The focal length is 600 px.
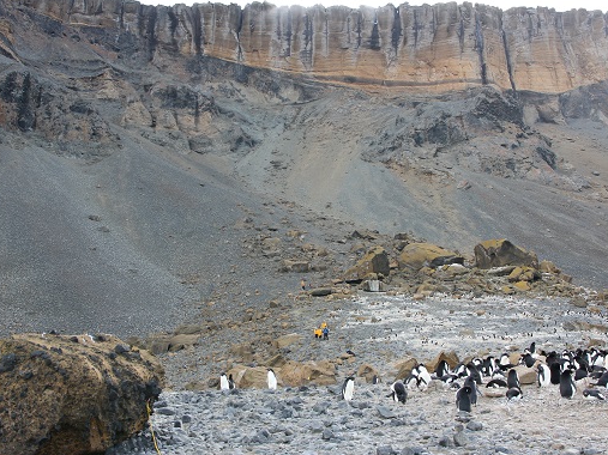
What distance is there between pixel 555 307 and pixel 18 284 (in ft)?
75.7

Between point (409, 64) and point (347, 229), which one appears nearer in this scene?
point (347, 229)

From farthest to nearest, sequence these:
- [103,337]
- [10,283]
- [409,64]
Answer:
[409,64]
[10,283]
[103,337]

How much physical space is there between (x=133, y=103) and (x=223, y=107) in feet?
33.8

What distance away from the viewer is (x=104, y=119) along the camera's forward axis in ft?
176

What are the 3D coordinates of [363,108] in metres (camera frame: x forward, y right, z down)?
(65.04, 6.48, -12.87)

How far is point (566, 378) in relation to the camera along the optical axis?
415 inches

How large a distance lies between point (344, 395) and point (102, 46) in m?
61.2

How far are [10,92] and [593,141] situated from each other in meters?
56.8

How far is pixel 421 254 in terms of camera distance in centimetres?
3172

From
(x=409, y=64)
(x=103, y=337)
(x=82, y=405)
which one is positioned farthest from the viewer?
(x=409, y=64)

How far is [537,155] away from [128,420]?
53.9 m

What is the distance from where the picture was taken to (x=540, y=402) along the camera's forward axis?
1039 cm

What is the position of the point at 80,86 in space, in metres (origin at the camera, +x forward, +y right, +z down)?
(57.65, -21.01, -13.28)

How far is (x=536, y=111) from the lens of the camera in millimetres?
70560

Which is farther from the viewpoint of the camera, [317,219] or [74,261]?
[317,219]

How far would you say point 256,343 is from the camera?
20.7 metres

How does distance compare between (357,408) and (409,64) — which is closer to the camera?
(357,408)

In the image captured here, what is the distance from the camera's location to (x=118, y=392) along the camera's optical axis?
314 inches

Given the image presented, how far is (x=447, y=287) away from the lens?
27.3m

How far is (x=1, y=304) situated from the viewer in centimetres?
2543

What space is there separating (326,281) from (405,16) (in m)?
51.4

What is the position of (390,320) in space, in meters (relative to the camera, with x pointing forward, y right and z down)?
(21.68, 3.11, 3.35)
